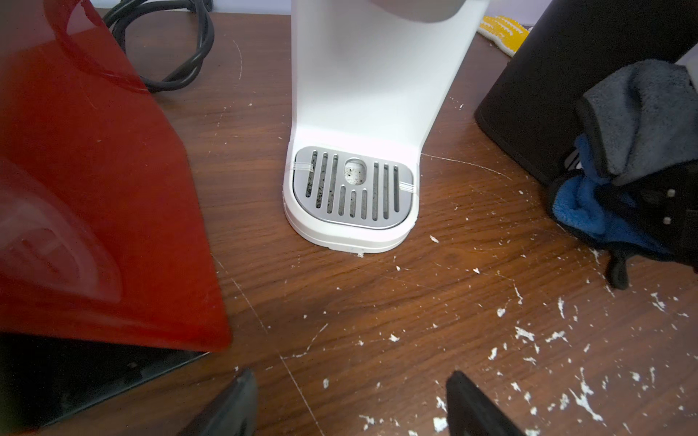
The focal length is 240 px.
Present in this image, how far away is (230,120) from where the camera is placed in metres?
0.24

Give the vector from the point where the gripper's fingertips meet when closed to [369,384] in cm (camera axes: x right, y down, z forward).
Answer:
(1.4, 4.7, 6.8)

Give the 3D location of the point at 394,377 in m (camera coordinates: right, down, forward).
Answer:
(0.032, 0.096, 0.168)

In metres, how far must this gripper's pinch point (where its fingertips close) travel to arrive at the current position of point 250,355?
0.09

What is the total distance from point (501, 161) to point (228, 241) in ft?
1.00

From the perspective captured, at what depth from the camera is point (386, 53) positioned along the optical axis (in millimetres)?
167

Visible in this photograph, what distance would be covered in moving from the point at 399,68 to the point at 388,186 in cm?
8.1

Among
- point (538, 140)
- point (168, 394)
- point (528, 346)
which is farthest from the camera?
point (538, 140)

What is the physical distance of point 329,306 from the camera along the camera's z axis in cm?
18.1

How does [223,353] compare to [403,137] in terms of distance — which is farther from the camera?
[403,137]

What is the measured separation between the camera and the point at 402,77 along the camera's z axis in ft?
0.59

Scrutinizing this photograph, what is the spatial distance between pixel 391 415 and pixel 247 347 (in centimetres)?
10.2

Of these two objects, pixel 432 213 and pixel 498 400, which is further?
pixel 432 213

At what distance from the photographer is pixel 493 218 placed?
0.25 metres

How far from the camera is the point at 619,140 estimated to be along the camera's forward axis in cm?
20.4

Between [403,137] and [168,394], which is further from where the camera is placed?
[403,137]

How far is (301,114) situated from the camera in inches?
7.97

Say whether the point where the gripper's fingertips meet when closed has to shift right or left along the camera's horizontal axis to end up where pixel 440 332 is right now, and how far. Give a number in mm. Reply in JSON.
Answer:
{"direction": "right", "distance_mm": 70}

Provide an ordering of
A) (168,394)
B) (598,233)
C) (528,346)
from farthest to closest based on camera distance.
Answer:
(598,233) > (528,346) > (168,394)

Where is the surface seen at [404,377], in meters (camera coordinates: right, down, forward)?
(0.039, 0.096, 0.169)

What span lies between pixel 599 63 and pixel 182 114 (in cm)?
38.0

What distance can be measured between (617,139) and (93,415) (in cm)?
40.6

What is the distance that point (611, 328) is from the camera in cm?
21.8

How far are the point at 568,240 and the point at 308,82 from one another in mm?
293

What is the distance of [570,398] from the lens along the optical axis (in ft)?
0.60

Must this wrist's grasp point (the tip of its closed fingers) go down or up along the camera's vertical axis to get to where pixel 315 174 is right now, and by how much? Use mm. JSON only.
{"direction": "up", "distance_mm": 92}

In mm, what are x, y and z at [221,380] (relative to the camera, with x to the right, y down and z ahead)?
(-78, 87, 149)
